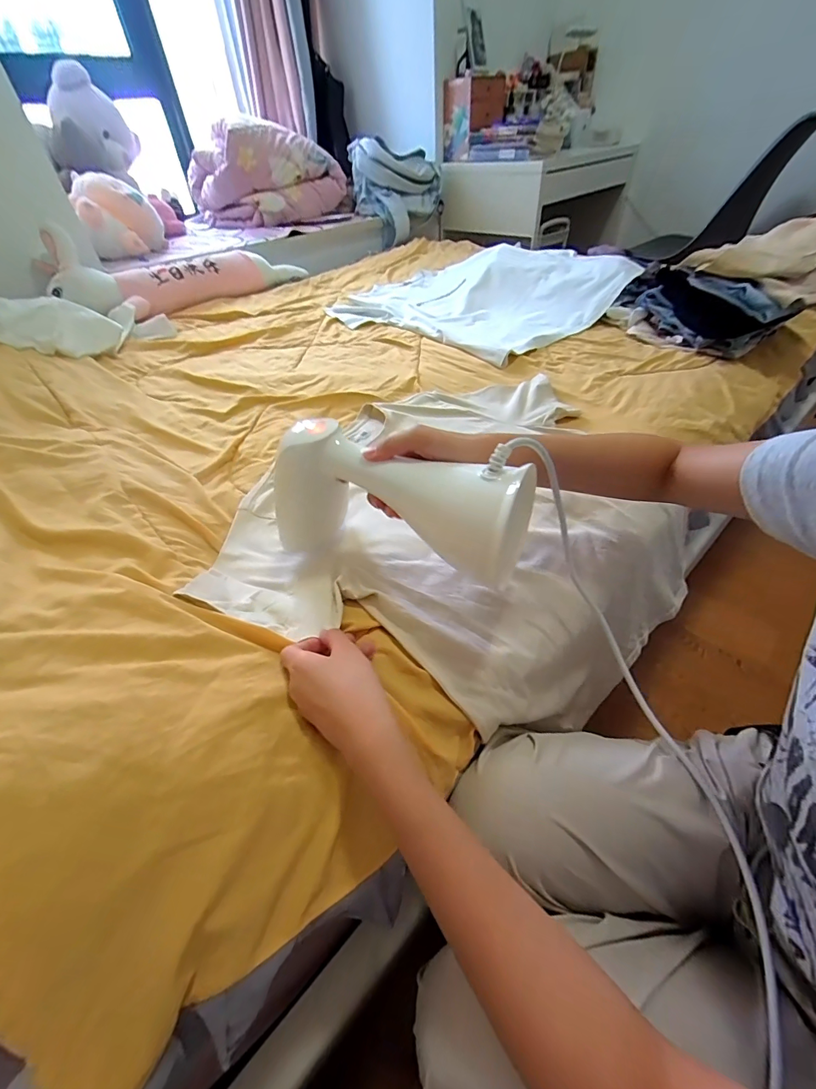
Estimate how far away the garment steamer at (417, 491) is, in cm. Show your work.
Edges: (273, 479), (528, 524)
True size ≈ 27.1 cm
Apparent size = sqrt((528 - 273)^2 + (524 - 479)^2) = 259 px
Focal length ≈ 410 px
Distance from the camera = focal length * true size / apparent size = 410 * 27.1 / 259 = 42.9 cm
